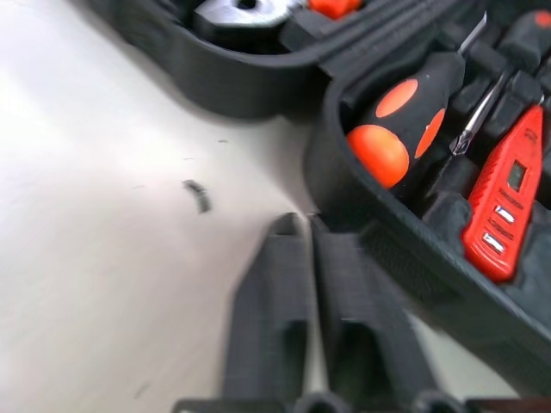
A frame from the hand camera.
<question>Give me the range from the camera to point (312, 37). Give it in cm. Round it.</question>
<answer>11 cm, roughly.</answer>
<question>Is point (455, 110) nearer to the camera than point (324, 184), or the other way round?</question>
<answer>Going with point (324, 184).</answer>
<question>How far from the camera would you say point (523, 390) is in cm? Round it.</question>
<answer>10 cm.</answer>
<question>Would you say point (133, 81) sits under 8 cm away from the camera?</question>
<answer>nope</answer>
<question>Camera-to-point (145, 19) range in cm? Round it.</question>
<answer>Looks like 10 cm.</answer>
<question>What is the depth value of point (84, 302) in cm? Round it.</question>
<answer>8 cm or so.</answer>
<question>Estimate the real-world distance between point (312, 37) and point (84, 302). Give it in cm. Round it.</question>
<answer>My estimate is 10 cm.</answer>
